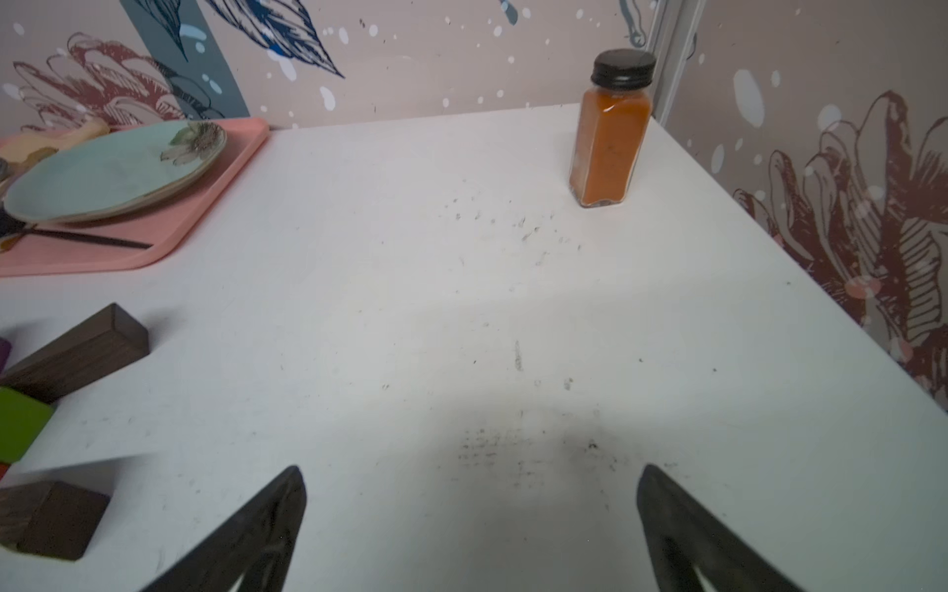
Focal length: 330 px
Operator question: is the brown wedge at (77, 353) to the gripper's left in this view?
Yes
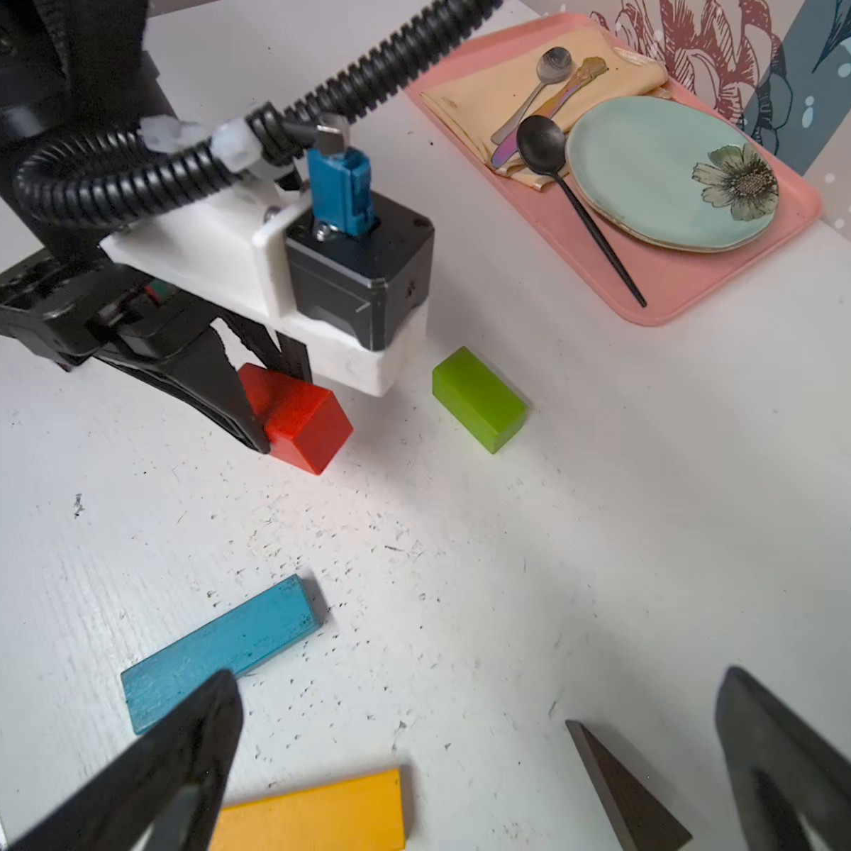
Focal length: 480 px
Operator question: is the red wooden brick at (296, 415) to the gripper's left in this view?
Yes
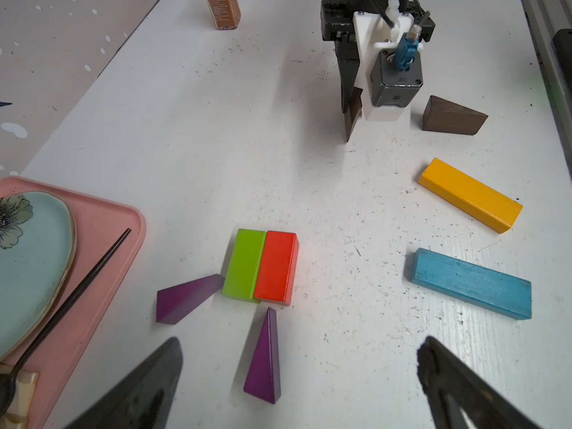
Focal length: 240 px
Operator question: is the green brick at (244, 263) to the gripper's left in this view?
Yes
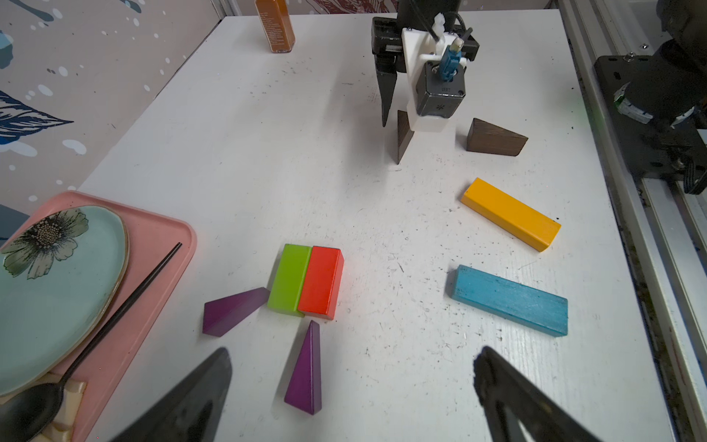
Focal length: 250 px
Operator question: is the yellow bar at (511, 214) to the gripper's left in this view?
No
